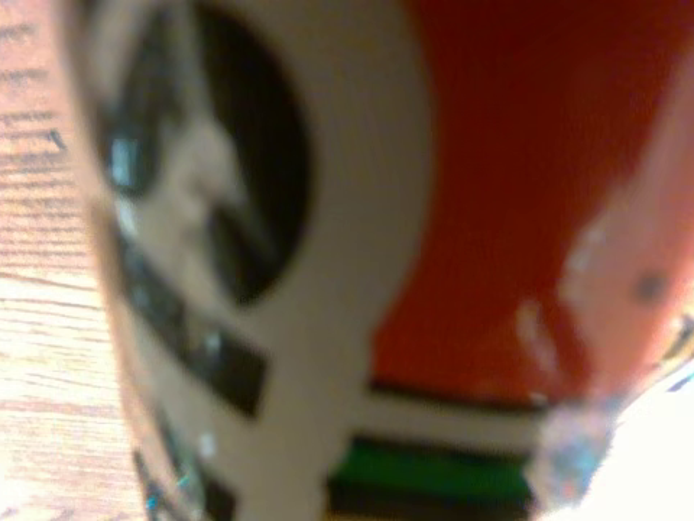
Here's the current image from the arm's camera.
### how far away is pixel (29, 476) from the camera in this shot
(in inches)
9.5in

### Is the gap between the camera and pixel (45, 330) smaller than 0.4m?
yes

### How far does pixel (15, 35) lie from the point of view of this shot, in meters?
0.131m

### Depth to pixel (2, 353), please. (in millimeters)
195mm

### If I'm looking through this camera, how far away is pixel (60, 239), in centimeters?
16.6cm

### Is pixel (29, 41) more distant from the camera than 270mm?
no

